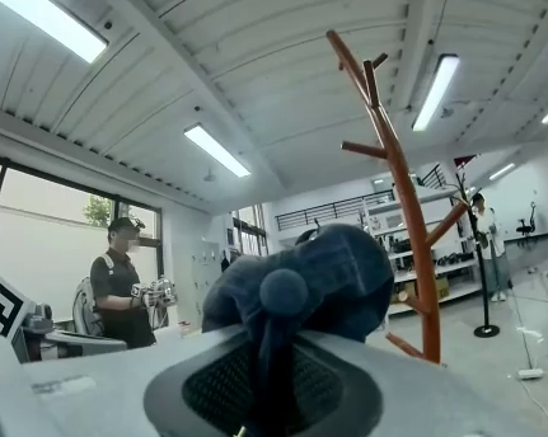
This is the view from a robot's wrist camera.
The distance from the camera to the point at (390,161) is 0.3 metres.
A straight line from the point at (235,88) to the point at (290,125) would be 0.9 metres long.
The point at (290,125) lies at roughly 2.3 metres from the camera.
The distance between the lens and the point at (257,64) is 1.4 metres.
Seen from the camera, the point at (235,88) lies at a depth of 1.7 metres.
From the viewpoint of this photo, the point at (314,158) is 3.2 metres away.
